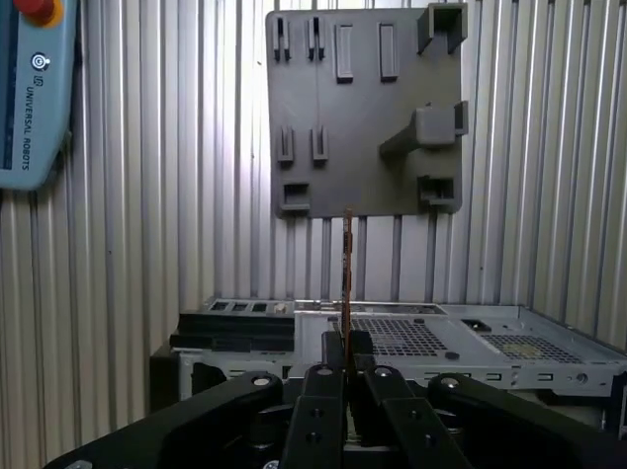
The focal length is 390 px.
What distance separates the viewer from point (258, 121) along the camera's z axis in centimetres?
42.0

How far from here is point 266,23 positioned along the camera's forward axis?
1.326 feet

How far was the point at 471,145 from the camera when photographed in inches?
16.92

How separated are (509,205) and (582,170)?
0.092m

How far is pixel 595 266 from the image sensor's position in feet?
1.449

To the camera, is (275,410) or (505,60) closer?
(275,410)

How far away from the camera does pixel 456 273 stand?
1.440ft

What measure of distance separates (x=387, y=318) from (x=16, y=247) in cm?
40.6

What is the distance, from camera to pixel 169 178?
0.421 m

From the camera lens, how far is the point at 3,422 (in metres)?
0.436

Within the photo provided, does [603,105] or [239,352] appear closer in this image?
[239,352]

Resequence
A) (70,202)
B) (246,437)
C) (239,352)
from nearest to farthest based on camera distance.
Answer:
1. (246,437)
2. (239,352)
3. (70,202)

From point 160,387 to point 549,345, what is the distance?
12.78 inches

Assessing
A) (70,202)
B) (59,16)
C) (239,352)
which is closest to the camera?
(239,352)

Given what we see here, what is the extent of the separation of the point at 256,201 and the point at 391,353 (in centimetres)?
22.1

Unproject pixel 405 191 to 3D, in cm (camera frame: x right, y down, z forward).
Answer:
(10.1, -4.7, 42.5)

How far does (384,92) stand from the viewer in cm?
41.5

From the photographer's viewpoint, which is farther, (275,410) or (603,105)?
(603,105)

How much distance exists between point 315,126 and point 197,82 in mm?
135

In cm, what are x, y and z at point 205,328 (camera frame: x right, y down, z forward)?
(-8.1, 7.0, 29.0)

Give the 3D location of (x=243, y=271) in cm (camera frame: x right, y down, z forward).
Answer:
(-7.7, 4.0, 43.2)

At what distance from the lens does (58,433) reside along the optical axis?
44.1 centimetres

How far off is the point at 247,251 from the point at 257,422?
0.327 meters
